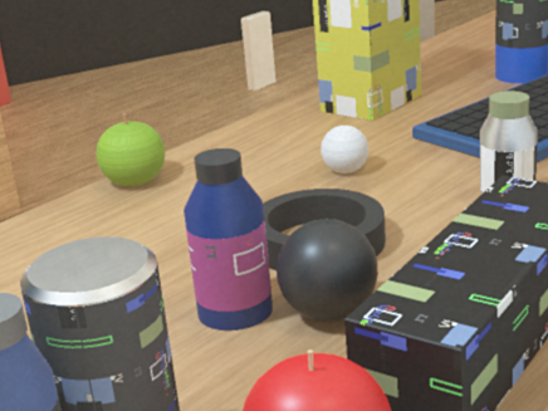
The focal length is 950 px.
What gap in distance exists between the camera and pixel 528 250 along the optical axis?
0.555 metres

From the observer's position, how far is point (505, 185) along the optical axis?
2.109ft

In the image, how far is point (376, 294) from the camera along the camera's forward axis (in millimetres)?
524

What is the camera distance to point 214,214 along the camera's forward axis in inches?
23.50

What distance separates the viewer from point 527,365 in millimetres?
560

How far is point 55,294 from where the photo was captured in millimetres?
438

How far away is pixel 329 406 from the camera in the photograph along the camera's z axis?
438 millimetres

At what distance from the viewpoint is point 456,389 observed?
1.569 ft

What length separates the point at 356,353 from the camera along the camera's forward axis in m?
0.509
